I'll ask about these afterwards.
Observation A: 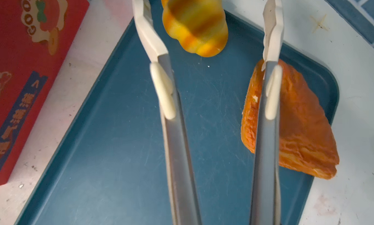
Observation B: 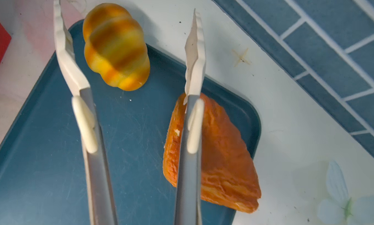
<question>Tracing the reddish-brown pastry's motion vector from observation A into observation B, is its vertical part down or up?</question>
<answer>Down.</answer>
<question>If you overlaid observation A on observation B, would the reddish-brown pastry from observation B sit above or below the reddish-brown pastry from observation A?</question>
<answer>Below.</answer>
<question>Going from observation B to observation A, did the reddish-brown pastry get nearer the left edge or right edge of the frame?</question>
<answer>Right edge.</answer>
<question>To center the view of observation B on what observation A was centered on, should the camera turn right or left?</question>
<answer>Left.</answer>
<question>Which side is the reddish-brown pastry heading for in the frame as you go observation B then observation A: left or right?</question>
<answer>Right.</answer>
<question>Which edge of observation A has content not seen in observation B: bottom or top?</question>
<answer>Bottom.</answer>
